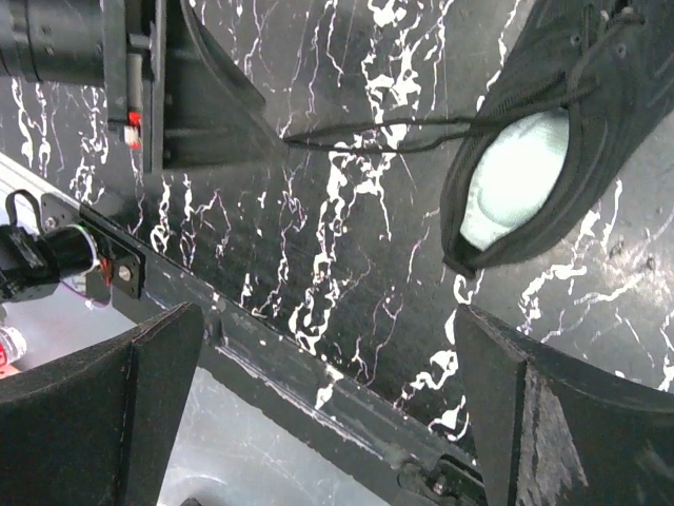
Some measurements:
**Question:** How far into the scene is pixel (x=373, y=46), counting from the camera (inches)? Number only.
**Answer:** 13.5

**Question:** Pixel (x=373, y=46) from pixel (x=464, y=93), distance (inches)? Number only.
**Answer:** 3.1

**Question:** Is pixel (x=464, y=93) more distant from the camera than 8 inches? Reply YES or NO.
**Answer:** YES

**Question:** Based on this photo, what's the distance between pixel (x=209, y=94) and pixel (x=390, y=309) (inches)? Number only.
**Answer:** 9.5

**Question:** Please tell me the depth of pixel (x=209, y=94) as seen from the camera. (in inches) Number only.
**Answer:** 9.5

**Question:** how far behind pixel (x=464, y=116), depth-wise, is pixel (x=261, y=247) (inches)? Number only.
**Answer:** 5.4

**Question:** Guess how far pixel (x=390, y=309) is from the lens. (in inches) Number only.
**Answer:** 16.0

